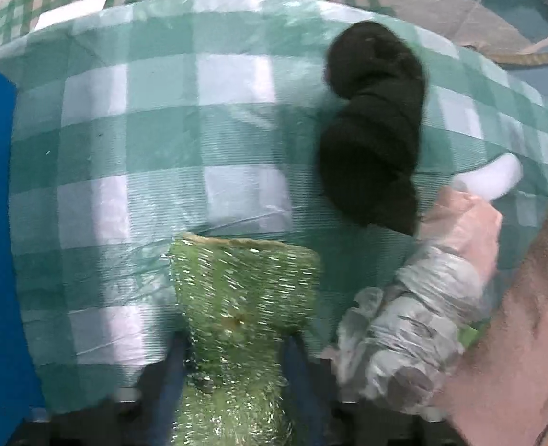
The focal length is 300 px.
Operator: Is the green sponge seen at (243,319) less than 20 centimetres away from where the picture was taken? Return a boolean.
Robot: true
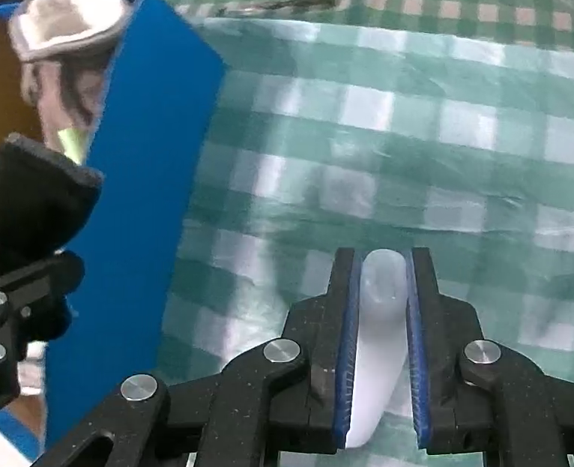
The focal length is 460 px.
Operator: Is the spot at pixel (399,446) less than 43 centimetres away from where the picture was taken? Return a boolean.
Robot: true
